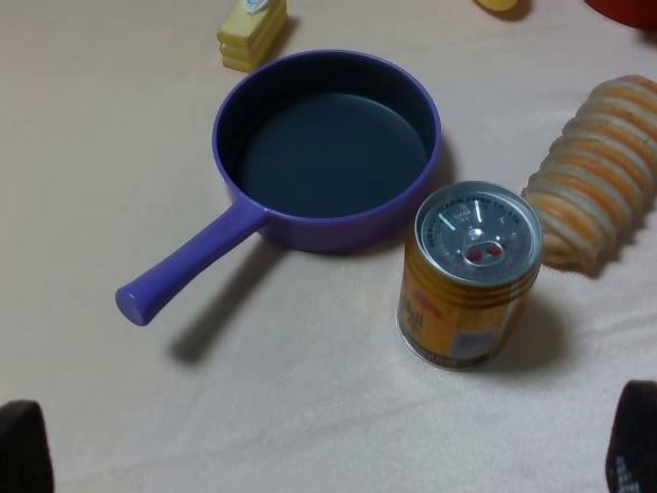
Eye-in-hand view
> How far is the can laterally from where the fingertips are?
right by 80 mm
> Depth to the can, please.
328 mm
